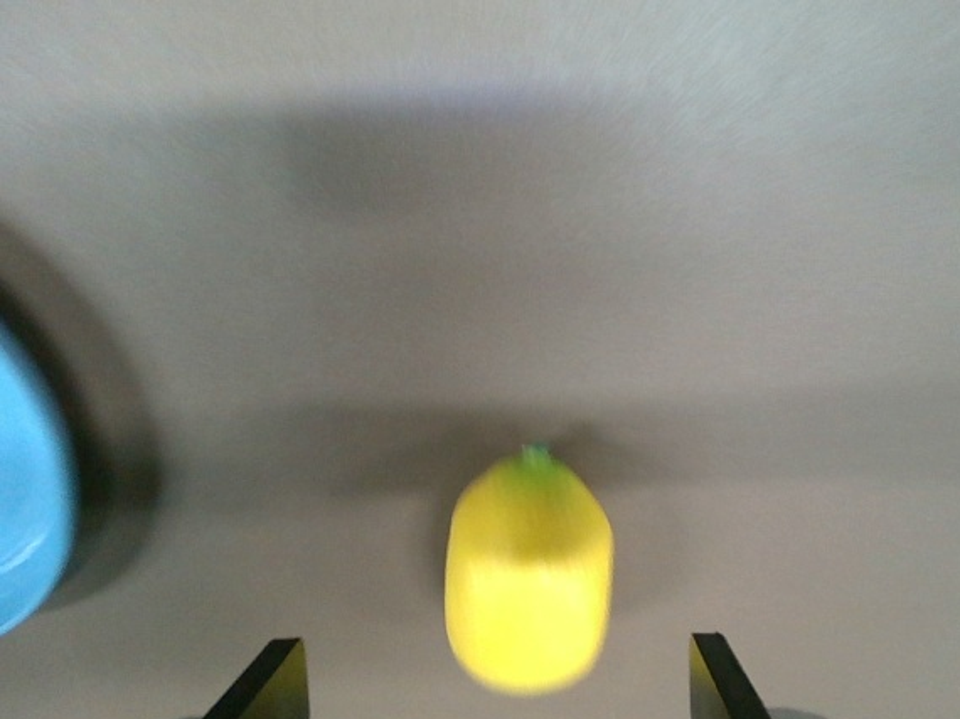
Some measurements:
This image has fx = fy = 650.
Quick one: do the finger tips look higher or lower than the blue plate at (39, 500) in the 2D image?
lower
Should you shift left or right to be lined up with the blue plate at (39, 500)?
left
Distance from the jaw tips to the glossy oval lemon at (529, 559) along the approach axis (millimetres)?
49 millimetres
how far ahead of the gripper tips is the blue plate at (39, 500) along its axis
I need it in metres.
0.105 metres
